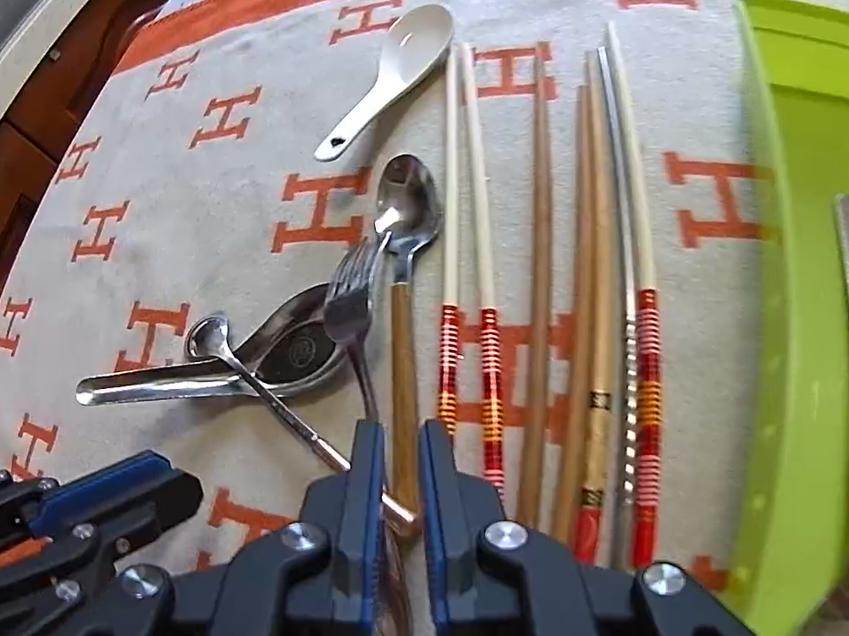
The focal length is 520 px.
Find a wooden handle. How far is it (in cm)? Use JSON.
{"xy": [403, 333], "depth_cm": 18.3}
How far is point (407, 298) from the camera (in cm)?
18.8
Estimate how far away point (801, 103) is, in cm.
16.6
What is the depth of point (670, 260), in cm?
16.6
